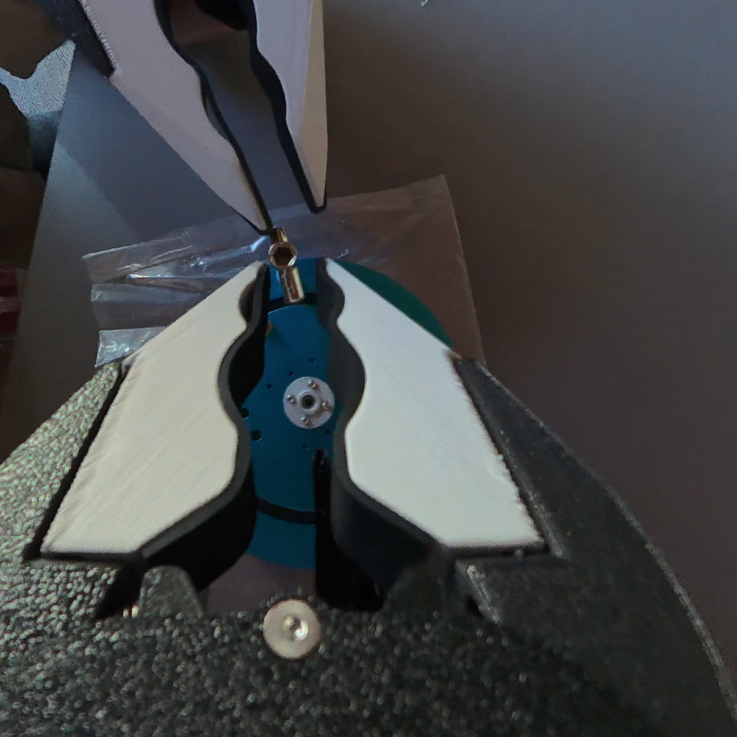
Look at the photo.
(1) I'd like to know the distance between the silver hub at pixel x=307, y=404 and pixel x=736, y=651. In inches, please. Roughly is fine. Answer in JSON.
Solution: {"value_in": 7}
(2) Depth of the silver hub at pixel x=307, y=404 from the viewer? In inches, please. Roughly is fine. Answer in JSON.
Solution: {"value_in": 8}
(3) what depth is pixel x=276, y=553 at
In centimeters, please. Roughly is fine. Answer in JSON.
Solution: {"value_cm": 19}
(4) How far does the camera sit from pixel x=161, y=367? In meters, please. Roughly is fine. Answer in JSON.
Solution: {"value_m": 0.09}
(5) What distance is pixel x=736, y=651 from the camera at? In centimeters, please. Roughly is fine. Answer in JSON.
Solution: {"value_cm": 22}
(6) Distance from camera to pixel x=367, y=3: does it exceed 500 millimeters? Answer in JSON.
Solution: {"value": false}
